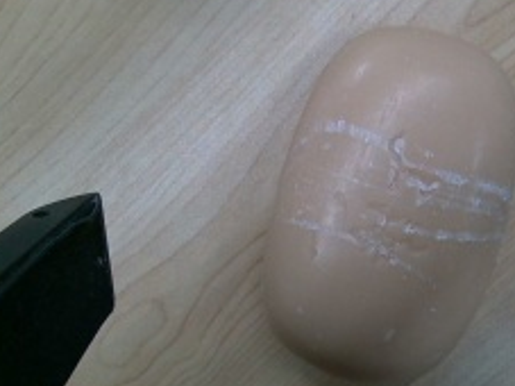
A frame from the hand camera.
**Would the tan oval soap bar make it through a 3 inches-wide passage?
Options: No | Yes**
Yes

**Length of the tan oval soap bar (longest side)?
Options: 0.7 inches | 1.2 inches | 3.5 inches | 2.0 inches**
3.5 inches

